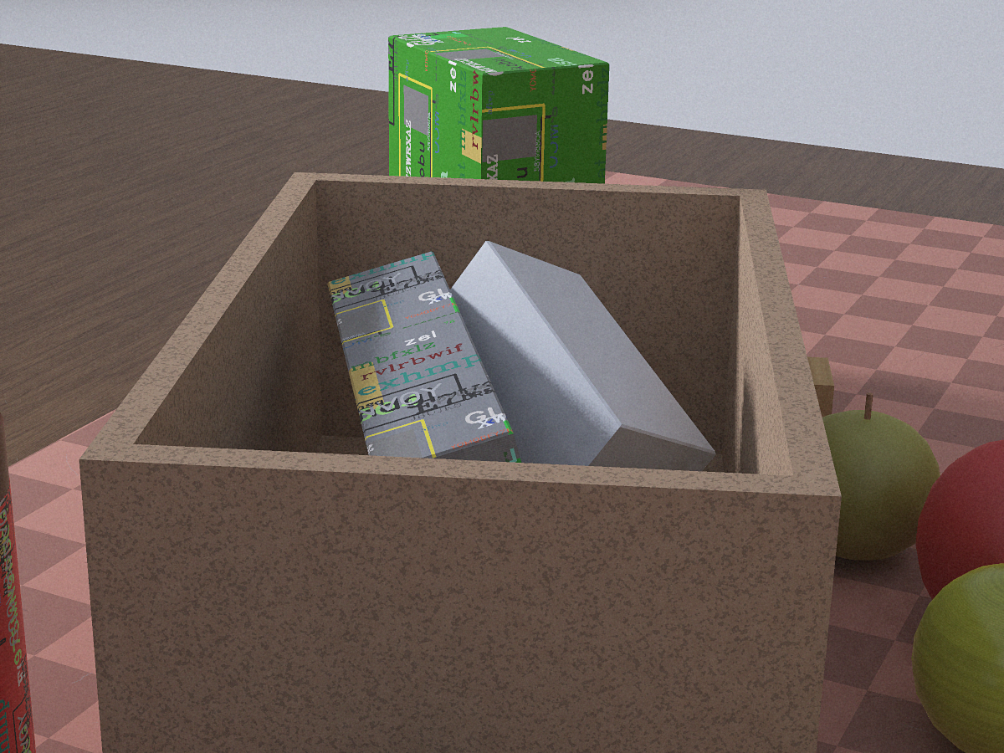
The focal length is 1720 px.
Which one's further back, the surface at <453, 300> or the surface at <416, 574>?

The surface at <453, 300>.

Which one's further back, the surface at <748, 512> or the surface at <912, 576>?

The surface at <912, 576>.

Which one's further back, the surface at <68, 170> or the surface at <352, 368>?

The surface at <68, 170>.

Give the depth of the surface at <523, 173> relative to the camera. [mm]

~772mm.

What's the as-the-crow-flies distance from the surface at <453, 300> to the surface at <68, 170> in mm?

~4267mm.

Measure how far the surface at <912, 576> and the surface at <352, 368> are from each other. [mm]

~233mm.

